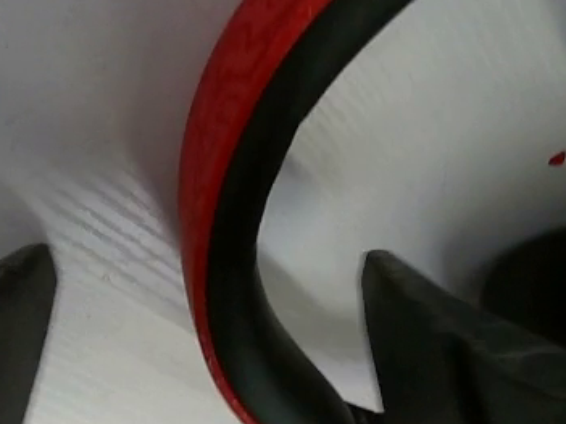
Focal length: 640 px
In this image, is the spot at pixel (392, 423) over 300 mm away from the camera?
No.
In this picture, how far from the camera is the spot at pixel (283, 45) (millimetres)?
106 mm.
What's the depth to the spot at pixel (165, 163) (millimetres)?
147 mm.
in the picture how much farther away the spot at pixel (131, 212) is than the spot at pixel (405, 379)
[millimetres]
37 mm.
Depth comparison between the spot at pixel (408, 241) and the spot at pixel (257, 407): which is farther?
The spot at pixel (408, 241).
Work out how far the spot at pixel (405, 379) is from the spot at pixel (165, 163). [millimetres]
72 mm.
